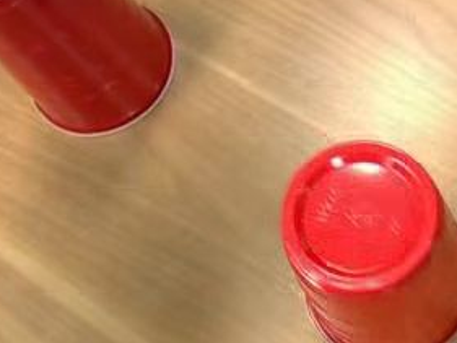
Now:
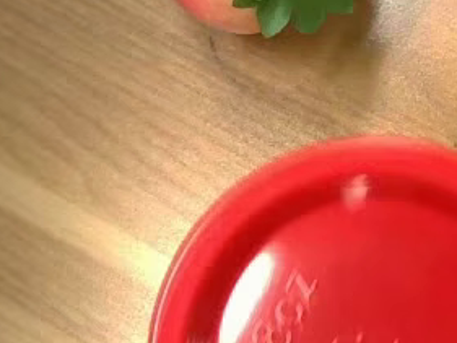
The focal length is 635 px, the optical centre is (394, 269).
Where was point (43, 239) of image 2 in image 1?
out of view
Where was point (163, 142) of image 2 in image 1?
out of view
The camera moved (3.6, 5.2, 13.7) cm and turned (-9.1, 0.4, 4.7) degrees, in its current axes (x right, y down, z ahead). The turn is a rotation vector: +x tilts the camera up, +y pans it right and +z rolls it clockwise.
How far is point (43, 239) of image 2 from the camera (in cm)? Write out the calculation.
In image 1: out of view, so can't triangulate
Depth ≈ 21.2 cm
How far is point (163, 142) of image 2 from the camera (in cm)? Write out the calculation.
In image 1: out of view, so can't triangulate
Depth ≈ 21.0 cm
